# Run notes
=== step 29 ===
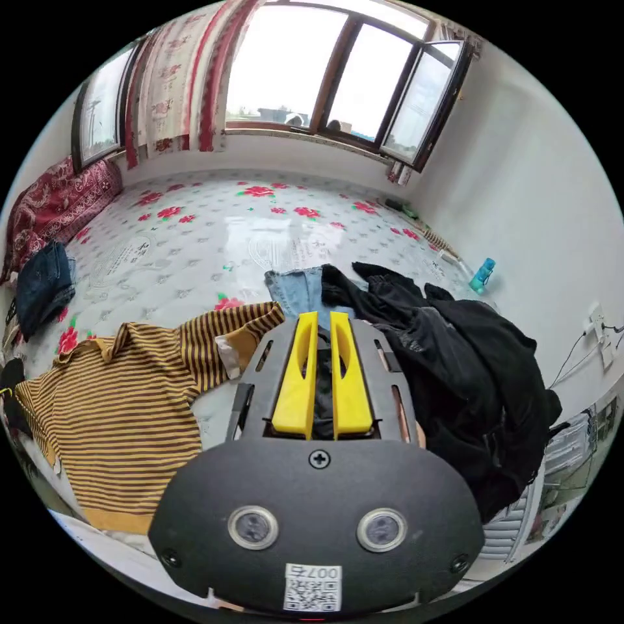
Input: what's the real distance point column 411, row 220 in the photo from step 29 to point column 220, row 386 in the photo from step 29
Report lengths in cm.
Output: 179.1 cm.
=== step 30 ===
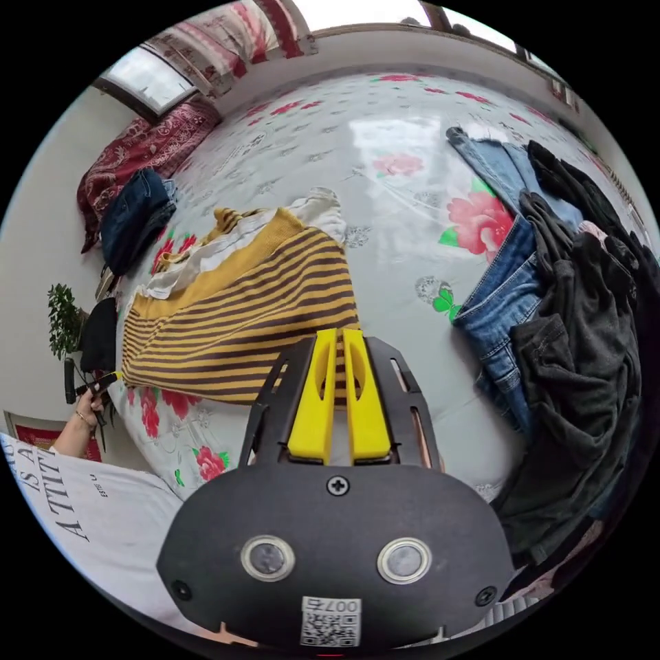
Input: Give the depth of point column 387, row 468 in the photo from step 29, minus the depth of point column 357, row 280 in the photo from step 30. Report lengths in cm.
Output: -17.4 cm.
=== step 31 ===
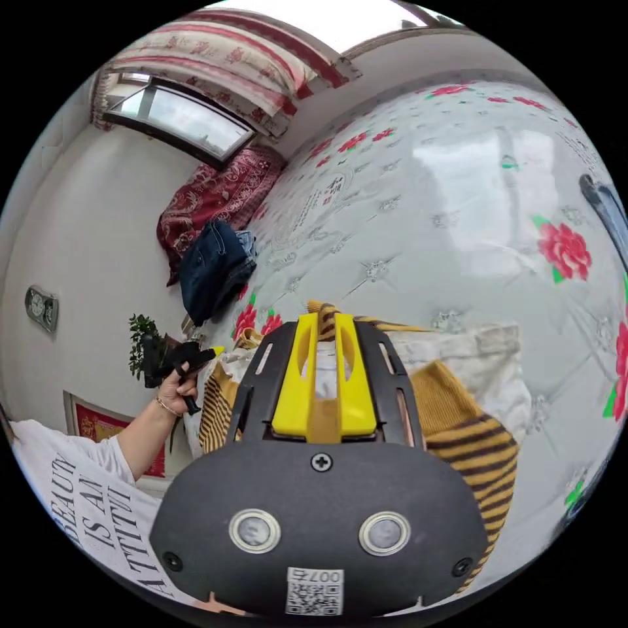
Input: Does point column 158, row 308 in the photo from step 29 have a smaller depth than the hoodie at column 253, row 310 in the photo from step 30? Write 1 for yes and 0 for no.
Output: 0
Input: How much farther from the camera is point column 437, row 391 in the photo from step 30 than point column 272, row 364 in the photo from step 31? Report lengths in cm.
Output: 8.6 cm.
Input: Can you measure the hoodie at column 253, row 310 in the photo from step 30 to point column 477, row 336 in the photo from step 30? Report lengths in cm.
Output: 24.7 cm.
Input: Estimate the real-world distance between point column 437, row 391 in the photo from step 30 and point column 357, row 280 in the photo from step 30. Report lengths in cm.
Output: 14.6 cm.
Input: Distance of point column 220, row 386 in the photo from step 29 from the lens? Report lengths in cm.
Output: 35.9 cm.
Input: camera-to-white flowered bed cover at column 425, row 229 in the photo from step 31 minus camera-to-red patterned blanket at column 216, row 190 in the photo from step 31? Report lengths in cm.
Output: -79.3 cm.
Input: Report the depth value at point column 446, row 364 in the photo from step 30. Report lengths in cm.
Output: 17.1 cm.
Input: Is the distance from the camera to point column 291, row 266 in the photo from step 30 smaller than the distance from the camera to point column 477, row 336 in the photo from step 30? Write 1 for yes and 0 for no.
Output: 0
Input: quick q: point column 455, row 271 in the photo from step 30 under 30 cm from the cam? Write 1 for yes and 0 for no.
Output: 1
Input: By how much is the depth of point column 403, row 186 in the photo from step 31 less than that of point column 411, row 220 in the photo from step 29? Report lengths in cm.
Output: 110.1 cm.
